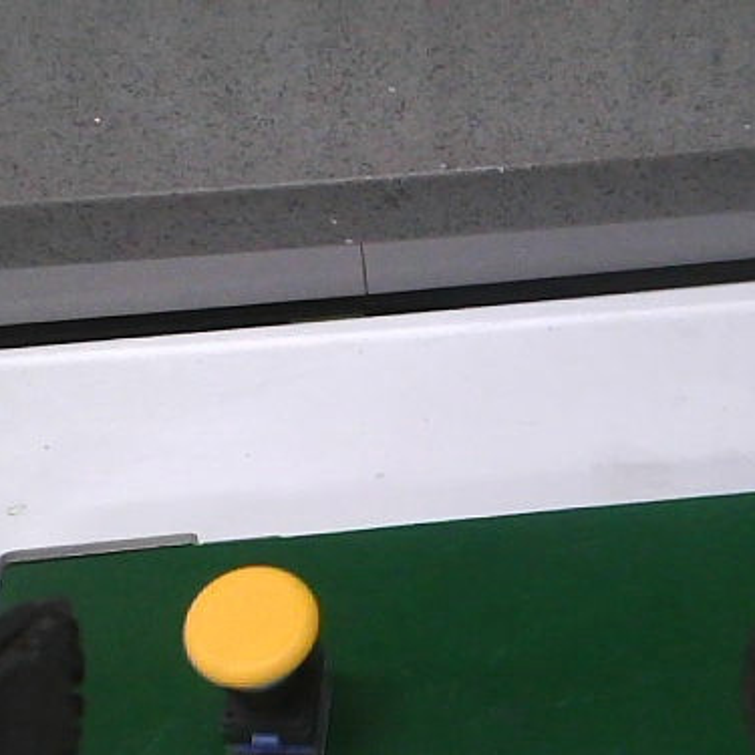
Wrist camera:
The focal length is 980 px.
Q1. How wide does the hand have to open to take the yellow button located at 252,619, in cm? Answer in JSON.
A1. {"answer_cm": 3.8}

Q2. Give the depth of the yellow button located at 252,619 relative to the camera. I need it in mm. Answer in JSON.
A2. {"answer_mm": 288}

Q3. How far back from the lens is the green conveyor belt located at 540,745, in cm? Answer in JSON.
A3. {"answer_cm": 32.9}

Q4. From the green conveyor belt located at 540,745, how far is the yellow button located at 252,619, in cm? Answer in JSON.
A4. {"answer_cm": 11.0}

